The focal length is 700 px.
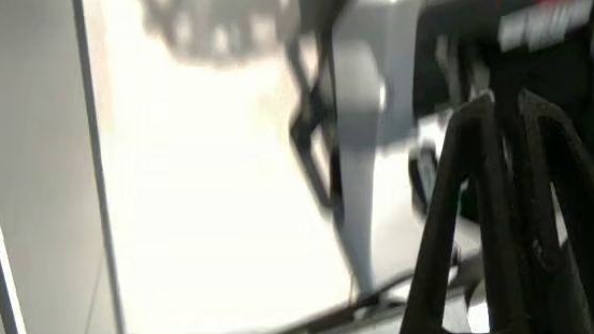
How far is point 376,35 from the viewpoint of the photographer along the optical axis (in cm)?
74.6

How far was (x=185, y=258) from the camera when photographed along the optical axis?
1.297 m

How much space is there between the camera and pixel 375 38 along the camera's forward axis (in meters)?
0.748

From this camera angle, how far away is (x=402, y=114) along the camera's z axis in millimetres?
782

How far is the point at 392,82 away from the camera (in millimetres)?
773

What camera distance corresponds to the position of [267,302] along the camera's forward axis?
1.405 m

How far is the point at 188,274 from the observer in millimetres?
1322

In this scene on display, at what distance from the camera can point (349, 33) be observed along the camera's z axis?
0.754m
